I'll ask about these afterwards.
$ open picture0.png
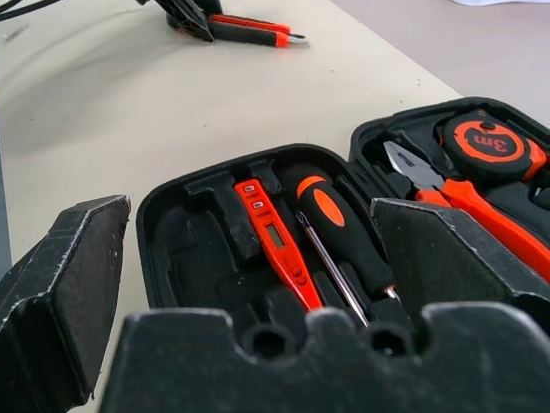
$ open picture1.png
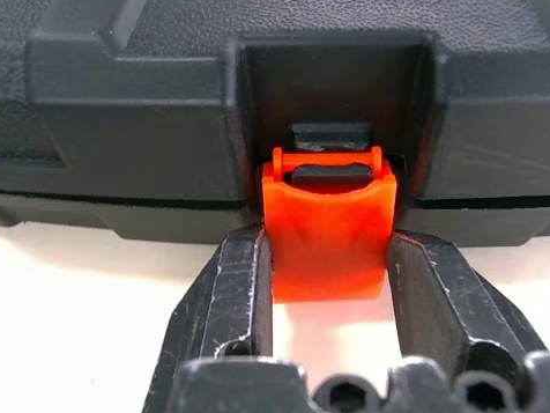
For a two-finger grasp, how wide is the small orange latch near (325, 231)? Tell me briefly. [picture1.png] Best guess: 2.6 cm.
